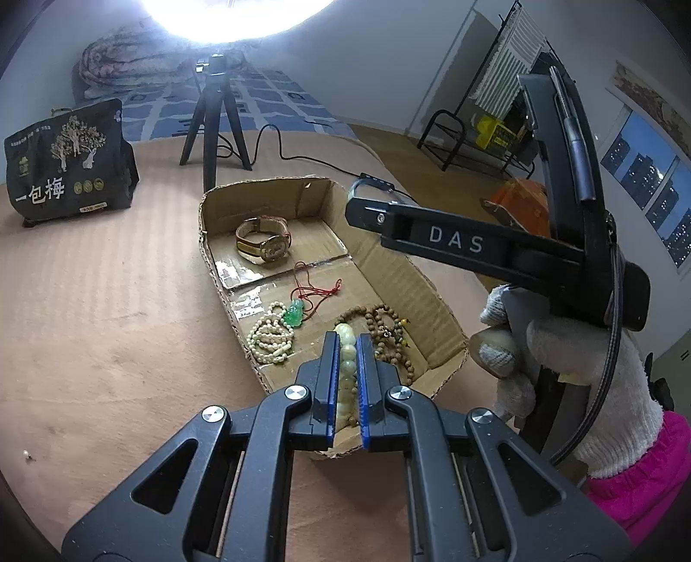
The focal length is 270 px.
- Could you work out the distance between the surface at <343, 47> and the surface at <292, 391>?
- approximately 179.6 cm
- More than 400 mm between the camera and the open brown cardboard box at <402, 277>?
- nope
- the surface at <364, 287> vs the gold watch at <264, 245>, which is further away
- the surface at <364, 287>
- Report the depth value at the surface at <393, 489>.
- approximately 17.0 cm
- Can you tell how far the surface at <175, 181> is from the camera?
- approximately 31.8 cm
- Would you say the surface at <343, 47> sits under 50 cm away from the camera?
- nope
